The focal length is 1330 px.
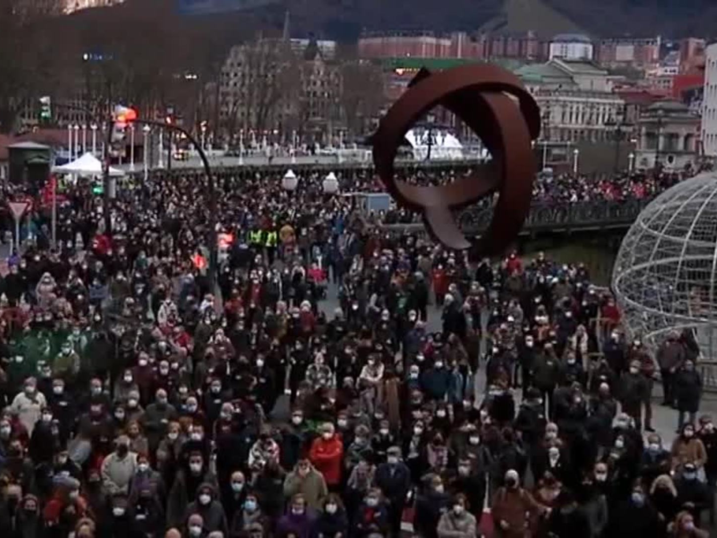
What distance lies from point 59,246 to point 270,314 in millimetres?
11504

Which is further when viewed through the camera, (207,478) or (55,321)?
(55,321)

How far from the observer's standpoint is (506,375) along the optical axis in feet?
52.6

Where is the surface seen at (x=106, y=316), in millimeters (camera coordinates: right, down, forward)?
(-3828, 716, 20070)

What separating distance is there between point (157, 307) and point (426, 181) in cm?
4347

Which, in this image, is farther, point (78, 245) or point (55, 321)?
point (78, 245)

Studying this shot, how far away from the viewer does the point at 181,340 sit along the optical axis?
17.7 m

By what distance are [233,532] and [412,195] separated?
766cm

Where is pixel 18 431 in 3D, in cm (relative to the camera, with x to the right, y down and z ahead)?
(-328, 157, 1271)

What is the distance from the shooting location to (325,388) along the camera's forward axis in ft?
47.0

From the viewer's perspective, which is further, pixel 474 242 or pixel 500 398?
pixel 474 242

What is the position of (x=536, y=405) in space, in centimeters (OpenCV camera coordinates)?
(184, 142, 1386)

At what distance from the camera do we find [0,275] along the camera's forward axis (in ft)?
74.0

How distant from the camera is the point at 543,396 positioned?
56.1 ft

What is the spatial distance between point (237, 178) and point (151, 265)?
152ft

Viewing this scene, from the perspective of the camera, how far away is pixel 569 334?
1962cm

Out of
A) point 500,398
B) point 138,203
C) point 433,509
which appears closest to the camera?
point 433,509

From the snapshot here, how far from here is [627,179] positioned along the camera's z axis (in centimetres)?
6617

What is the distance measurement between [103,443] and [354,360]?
15.8 ft

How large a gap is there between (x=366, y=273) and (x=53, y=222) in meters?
9.48

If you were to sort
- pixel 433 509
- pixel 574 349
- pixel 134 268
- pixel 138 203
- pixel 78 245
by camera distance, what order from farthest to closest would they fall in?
pixel 138 203, pixel 78 245, pixel 134 268, pixel 574 349, pixel 433 509

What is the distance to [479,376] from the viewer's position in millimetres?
21077

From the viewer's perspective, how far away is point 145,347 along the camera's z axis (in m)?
16.7
